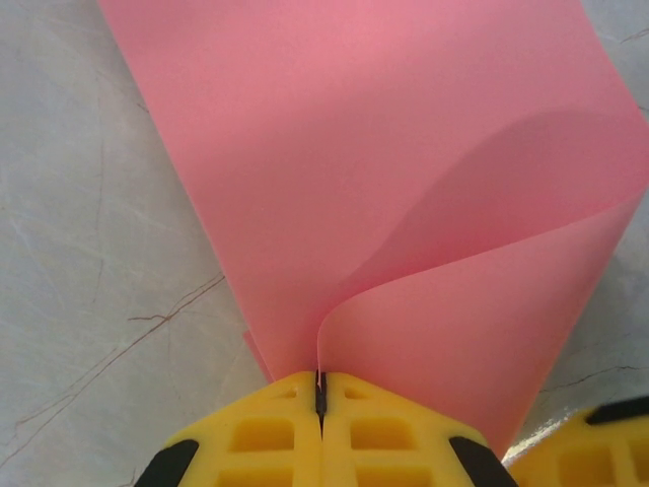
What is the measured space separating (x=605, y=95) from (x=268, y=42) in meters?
0.083

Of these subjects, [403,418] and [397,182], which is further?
[397,182]

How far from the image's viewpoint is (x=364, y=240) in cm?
9.0

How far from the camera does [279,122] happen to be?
0.274ft

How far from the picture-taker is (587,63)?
95mm

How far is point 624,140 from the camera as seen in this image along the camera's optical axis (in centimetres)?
10.0

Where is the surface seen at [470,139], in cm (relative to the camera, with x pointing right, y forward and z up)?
(3.5, 9.2, 2.4)

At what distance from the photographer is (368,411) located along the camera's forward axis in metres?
0.071

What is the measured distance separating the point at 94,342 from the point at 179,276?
0.023 m

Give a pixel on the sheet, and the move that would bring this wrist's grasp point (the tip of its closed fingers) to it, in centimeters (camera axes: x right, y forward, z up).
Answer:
(385, 152), offset (1.4, -0.4, 5.6)

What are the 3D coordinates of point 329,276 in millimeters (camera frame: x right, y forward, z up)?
(2, 90, -7)

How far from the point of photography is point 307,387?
0.081 metres

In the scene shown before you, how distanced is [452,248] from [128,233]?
72 mm

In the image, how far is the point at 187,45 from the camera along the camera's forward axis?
7.8cm

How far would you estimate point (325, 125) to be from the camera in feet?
0.279

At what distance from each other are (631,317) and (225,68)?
0.402 ft
